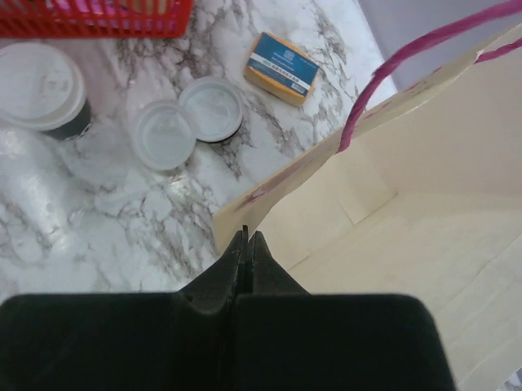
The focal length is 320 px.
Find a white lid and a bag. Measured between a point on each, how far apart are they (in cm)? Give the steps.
White lid: pixel (42, 91), depth ~ 31.4 cm
Bag: pixel (412, 212), depth ~ 40.5 cm
Difference in the image plane ~ 42.7 cm
Depth difference = 40.5 - 31.4 = 9.1 cm
Total distance = sqrt(difference in the image plane**2 + depth difference**2) = sqrt(42.7**2 + 9.1**2) = 43.7 cm
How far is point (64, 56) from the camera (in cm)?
32.6
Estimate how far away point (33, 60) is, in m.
0.314
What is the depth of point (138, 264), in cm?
43.1
